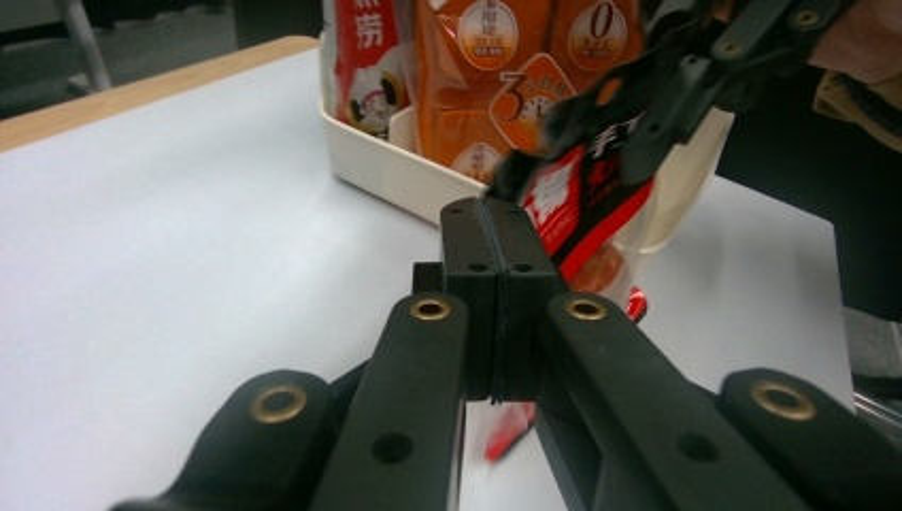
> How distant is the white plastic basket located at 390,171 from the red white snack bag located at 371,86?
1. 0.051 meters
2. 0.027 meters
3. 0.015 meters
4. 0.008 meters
1.
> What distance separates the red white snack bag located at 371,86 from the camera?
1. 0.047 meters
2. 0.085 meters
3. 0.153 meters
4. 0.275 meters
4.
